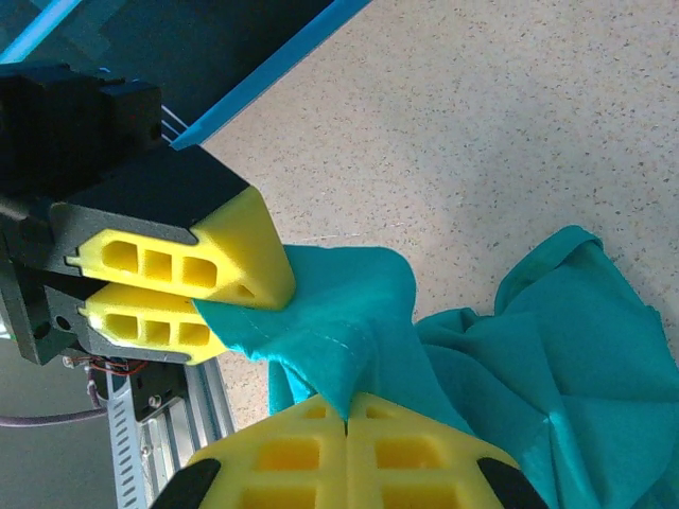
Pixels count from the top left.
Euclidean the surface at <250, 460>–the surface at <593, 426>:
213 millimetres
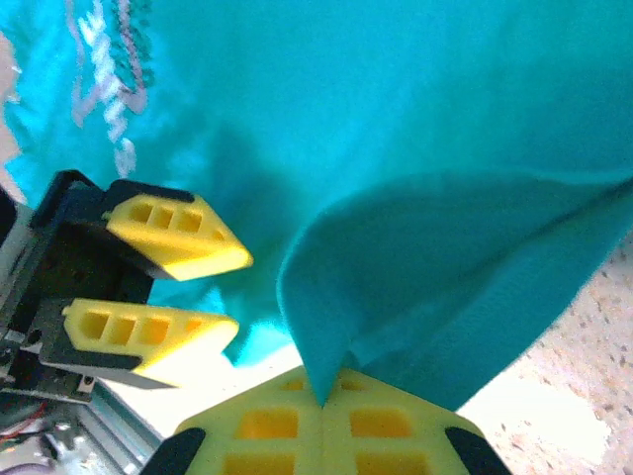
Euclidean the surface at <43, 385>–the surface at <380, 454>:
172 millimetres
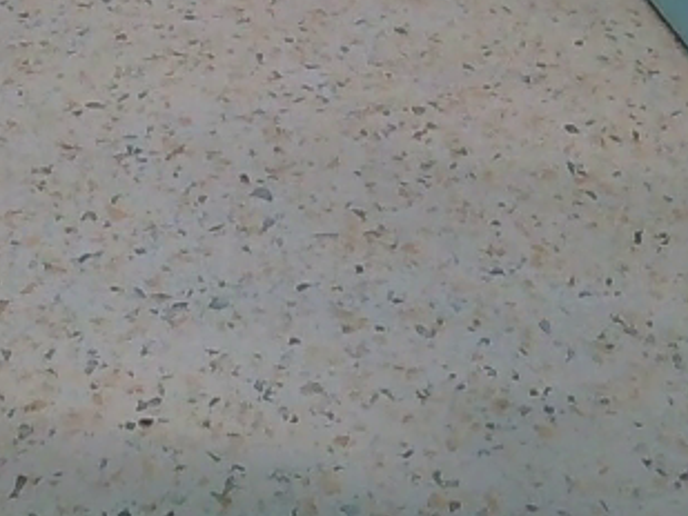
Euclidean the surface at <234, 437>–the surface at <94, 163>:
84 millimetres
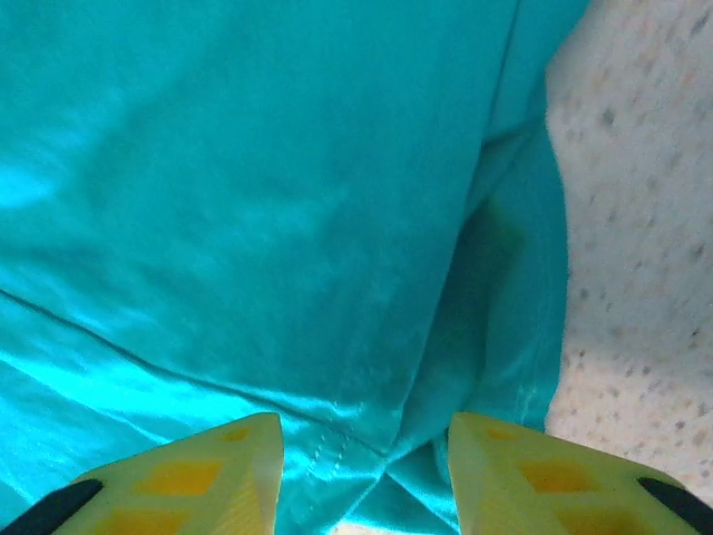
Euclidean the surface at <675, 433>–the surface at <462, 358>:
61 millimetres
